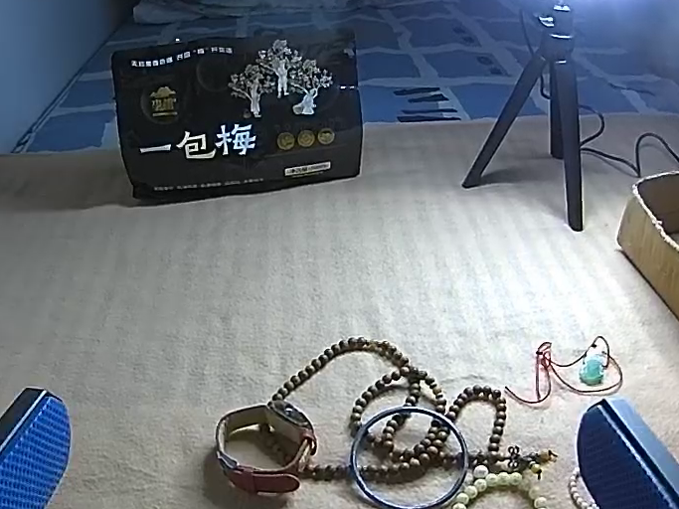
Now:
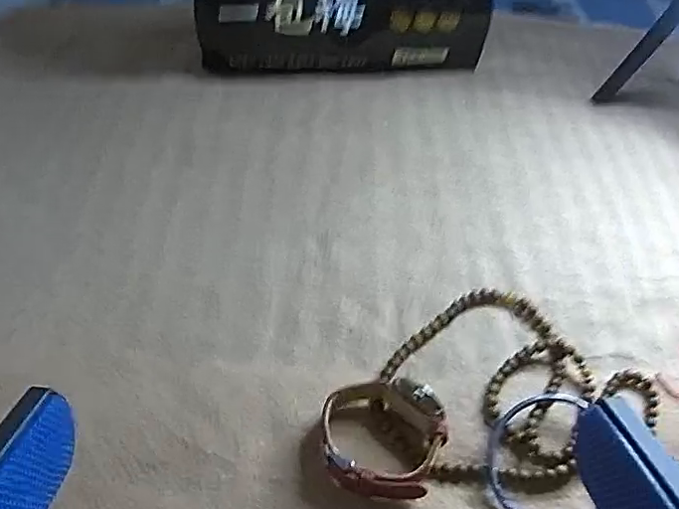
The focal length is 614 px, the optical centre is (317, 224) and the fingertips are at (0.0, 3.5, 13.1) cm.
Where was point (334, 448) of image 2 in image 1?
[226, 454]
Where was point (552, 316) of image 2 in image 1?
[410, 353]
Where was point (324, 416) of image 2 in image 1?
[218, 433]
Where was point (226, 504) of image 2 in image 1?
[147, 504]
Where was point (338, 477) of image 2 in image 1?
[231, 478]
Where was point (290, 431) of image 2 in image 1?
[196, 451]
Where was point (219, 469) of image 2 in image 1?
[142, 480]
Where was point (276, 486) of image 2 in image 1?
[186, 490]
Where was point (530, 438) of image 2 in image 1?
[386, 441]
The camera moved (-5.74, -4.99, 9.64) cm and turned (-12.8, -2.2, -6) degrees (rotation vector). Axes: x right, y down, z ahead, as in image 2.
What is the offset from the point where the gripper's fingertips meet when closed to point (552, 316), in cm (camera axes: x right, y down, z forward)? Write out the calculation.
Same point in image 1: (410, 353)
Lens distortion: too large to triangulate
Estimated depth ~ 33.1 cm
Right of the camera ~ 13.5 cm
Down from the camera ~ 5.3 cm
From the fingertips = (right, down, depth) - fingertips = (13.5, 5.3, 33.1) - (0.0, 3.5, 13.1) = (13.5, 1.8, 20.0) cm
Between the fingers? no
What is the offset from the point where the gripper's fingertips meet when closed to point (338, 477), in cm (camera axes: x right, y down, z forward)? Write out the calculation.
Same point in image 1: (231, 478)
Lens distortion: noticeable, but triangulation still works here
Without the rotation = (231, 478) rotated by (12.8, 2.2, 6) degrees = (242, 320)
Shift in y = 320 - 477 = -157 px
Pixels from centre = 320 - 224 = 96 px
Depth = (focal length * move down - pixels from centre * move ahead) / shift = (614 * (-4.99) - 96 * 9.64) / (-157) = (-3063.86 - 925.44) / (-157) = -3989.3 / (-157) = 25.4 cm
Right of the camera ~ 0.9 cm
Down from the camera ~ 11.2 cm
From the fingertips = (right, down, depth) - fingertips = (0.9, 11.2, 25.4) - (0.0, 3.5, 13.1) = (0.9, 7.7, 12.3) cm
Between the fingers? no
